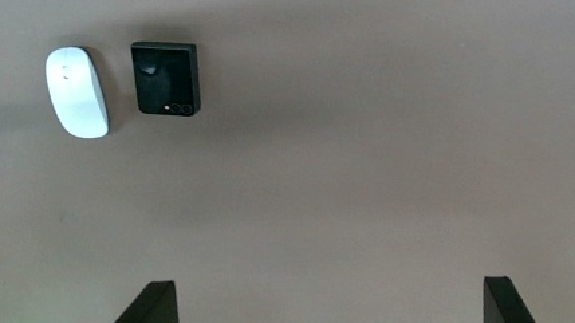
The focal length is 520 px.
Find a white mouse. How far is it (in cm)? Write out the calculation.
Position in the image: (71, 77)
Edges: (64, 49), (86, 137)
Size in pixels = √((86 - 64)² + (137 - 49)²) = 91 px
True size ≈ 10.9 cm
Depth = focal length · true size / size in pixels = 520 · 10.9 / 91 = 62.3 cm
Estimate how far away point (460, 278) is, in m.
0.64
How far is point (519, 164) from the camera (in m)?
0.59
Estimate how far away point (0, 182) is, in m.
0.69
